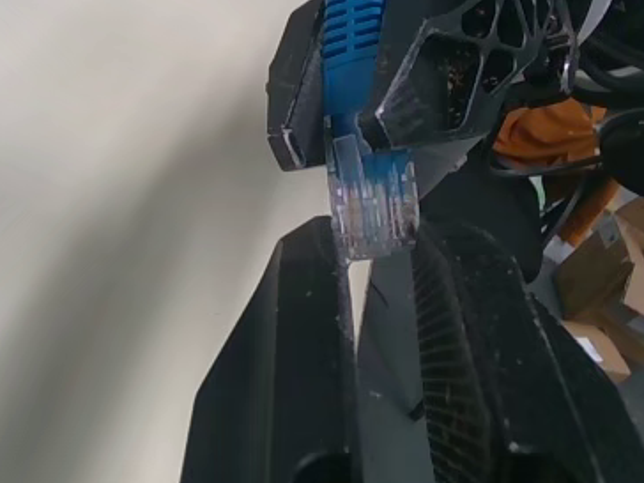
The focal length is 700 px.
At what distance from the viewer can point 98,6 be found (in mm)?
339

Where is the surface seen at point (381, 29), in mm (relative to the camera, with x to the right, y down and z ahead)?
(9, -31, 100)

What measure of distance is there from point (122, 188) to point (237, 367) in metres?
0.208

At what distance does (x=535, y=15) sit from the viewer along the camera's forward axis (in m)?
0.121

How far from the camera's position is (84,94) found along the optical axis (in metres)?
0.288

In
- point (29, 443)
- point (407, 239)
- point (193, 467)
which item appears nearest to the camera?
point (193, 467)

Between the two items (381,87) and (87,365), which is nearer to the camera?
(381,87)

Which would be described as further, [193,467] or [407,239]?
[407,239]

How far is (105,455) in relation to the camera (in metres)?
0.192

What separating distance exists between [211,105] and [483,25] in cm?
24.4

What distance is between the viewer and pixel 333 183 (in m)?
0.098

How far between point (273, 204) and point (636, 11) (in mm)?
165

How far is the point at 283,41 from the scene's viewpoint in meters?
0.114

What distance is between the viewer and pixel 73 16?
12.64 inches

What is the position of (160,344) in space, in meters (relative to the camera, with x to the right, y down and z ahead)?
(-0.052, 0.032, 0.226)

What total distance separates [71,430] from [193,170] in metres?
0.132

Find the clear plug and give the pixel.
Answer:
[374, 204]

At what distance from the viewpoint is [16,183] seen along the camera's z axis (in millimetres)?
236
